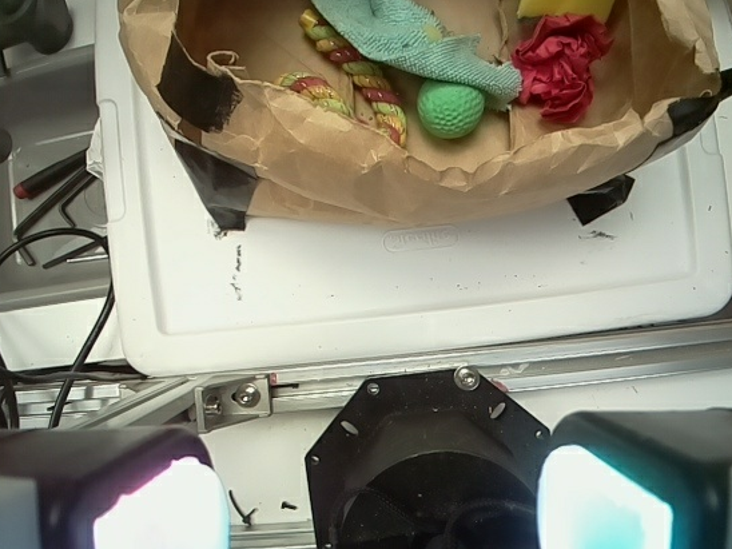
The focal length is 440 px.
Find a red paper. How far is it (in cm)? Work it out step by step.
Location: (557, 63)
Endpoints: (540, 109), (572, 15)
Span in pixels = √((572 - 540)² + (109 - 15)²) = 99 px
Actual span ≈ 5.4 cm
Distance from the camera = focal length · actual span / span in pixels = 440 · 5.4 / 99 = 24.0 cm
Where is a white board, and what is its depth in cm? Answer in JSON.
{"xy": [426, 286], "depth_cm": 29.9}
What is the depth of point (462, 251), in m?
0.296
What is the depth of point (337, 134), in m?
0.163
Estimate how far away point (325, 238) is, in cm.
30.3
